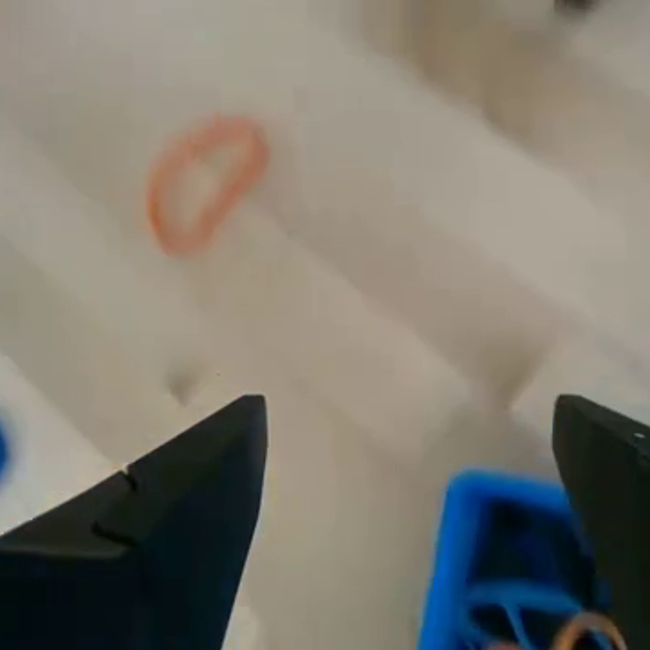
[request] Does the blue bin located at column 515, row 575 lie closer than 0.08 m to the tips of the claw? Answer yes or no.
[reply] No.
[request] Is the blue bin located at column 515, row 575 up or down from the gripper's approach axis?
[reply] Down.
